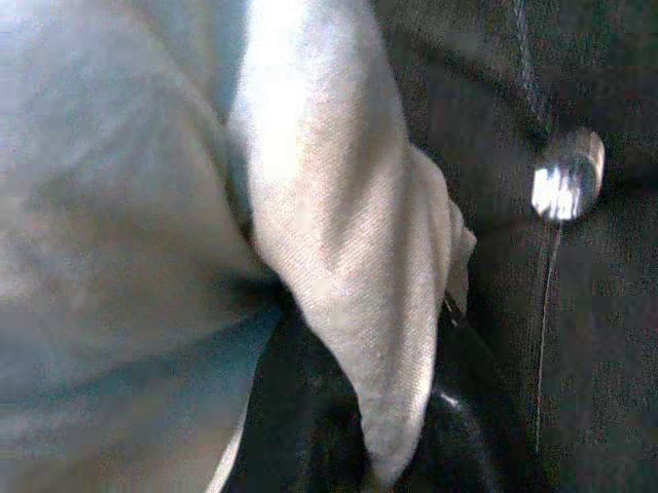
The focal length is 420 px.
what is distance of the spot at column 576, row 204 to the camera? 10.5cm
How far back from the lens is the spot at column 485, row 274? 12.6cm
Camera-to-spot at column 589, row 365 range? 10.3cm
